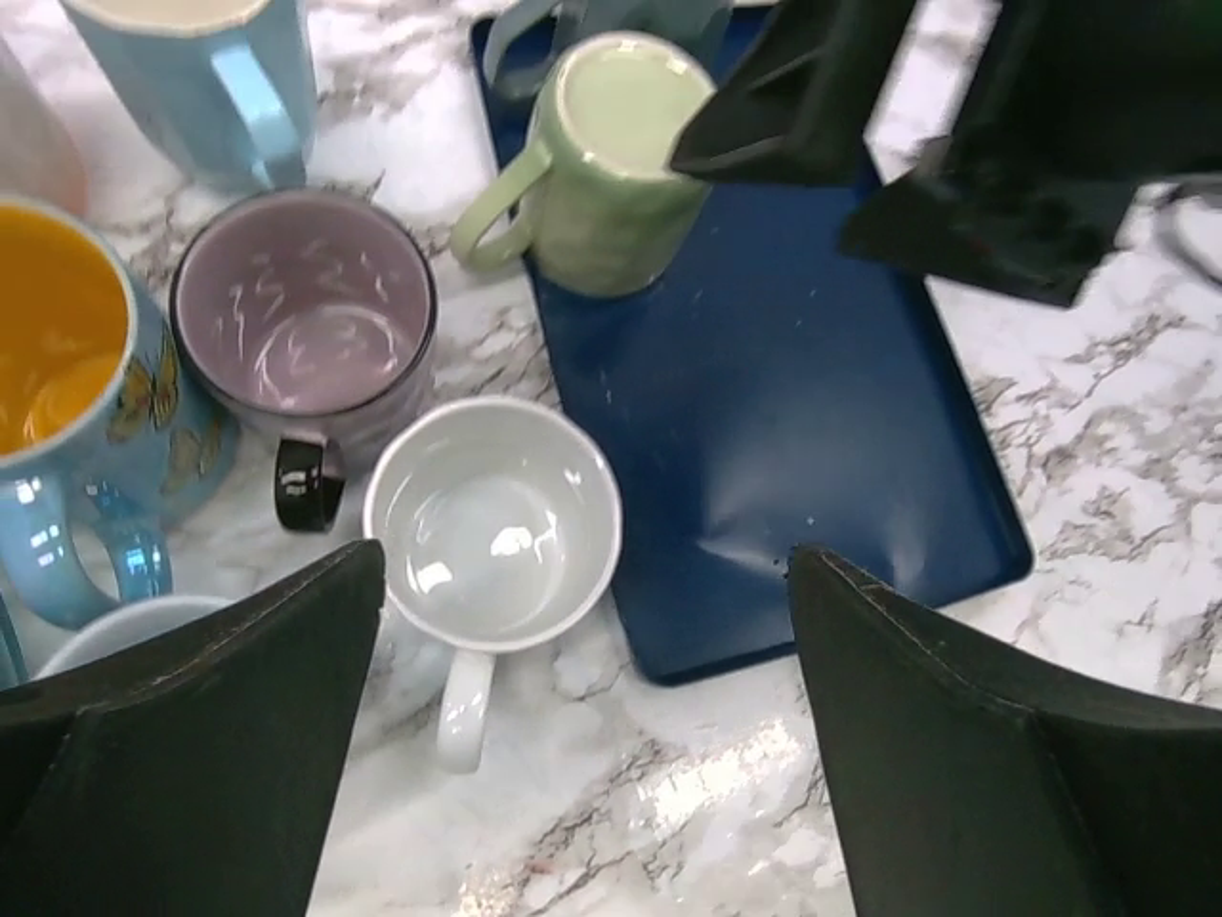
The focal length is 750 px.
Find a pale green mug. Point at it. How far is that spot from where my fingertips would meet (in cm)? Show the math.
Where the fingertips would meet: at (583, 562), depth ≈ 14.9 cm
Pale green mug: at (604, 218), depth ≈ 30.9 cm
Forward = object depth − fingertip depth = 30.9 − 14.9 = 16.0 cm
Right of the fingertips ≈ 0.2 cm
Down from the fingertips ≈ -12.2 cm
Straight-line distance = √(forward² + right² + down²) = √(16.0² + 0.2² + (-12.2)²) = 20.1 cm
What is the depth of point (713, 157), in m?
0.209
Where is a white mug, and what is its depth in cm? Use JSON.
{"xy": [489, 497], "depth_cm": 34.0}
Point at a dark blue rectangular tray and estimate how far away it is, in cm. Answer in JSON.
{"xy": [774, 400], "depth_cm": 38.7}
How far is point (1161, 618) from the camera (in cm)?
40.6
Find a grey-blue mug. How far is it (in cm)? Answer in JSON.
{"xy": [214, 75], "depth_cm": 26.7}
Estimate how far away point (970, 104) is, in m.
0.162
